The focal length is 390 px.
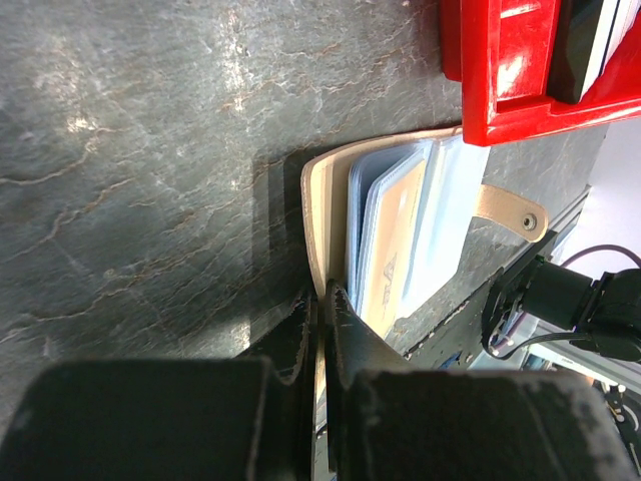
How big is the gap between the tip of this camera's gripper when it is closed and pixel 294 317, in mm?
44

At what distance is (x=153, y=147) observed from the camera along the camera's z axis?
8.7 centimetres

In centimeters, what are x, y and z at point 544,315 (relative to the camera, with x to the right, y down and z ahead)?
(23.2, 7.8, 41.4)

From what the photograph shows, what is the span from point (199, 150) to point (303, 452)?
0.07m

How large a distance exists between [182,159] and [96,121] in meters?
0.02

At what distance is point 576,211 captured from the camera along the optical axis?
622 mm

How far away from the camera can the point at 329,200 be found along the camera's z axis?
0.420 feet

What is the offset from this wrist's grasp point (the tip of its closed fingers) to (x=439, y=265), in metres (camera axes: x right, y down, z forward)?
(0.067, -0.006, 0.076)

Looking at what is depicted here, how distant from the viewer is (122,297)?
9.5 cm

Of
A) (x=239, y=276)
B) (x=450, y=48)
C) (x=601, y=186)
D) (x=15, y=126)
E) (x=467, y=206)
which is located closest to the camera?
(x=15, y=126)

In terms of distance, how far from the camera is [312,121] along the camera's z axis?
0.12m

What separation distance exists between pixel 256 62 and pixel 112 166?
43 millimetres

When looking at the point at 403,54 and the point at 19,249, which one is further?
the point at 403,54

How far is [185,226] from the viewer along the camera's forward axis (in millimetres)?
101

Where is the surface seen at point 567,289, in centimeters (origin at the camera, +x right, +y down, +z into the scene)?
(24.8, 4.9, 40.1)

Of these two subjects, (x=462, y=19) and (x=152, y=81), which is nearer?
(x=152, y=81)

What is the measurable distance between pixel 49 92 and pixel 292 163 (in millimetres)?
65

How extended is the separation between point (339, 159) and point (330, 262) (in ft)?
0.12

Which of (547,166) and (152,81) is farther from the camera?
(547,166)

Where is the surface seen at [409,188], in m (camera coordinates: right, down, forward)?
(0.031, -0.020, 0.146)

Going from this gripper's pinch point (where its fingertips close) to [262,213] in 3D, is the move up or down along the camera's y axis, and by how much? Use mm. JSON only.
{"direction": "up", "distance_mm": 28}

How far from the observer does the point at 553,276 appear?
41.3 cm

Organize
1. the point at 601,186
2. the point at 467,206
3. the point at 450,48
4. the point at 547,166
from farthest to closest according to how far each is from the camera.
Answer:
the point at 601,186
the point at 547,166
the point at 467,206
the point at 450,48

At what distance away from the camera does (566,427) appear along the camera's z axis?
31 millimetres

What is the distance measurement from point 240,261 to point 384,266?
5.7 cm

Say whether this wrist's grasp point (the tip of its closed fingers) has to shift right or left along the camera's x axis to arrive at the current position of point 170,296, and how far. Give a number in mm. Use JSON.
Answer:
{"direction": "left", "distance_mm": 40}

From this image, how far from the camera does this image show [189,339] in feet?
0.38
